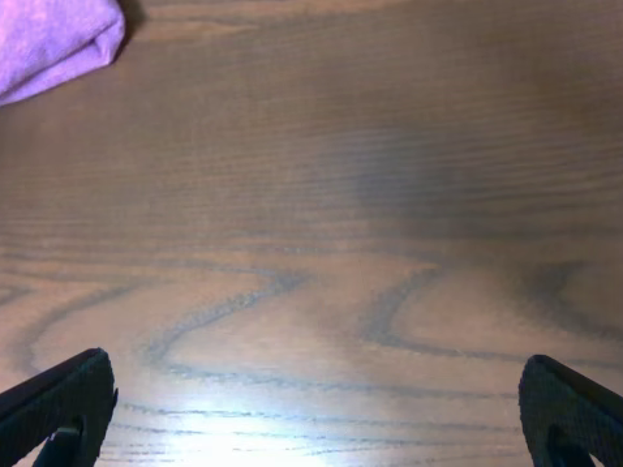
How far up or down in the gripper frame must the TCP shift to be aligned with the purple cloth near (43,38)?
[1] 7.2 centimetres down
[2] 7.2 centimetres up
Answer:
[2] 7.2 centimetres up
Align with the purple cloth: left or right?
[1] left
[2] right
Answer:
[1] left
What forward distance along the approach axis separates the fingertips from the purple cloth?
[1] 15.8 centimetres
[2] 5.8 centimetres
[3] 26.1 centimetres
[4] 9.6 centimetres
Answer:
[3] 26.1 centimetres
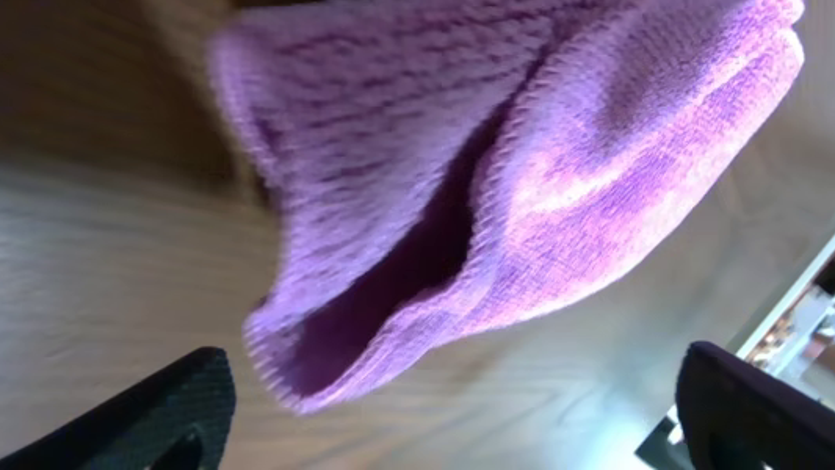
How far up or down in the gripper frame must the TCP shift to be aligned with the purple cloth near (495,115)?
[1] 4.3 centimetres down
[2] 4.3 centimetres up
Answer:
[2] 4.3 centimetres up
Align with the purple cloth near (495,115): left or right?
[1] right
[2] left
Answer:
[1] right
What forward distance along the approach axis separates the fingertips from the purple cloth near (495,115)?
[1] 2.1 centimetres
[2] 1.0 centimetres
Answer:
[1] 2.1 centimetres
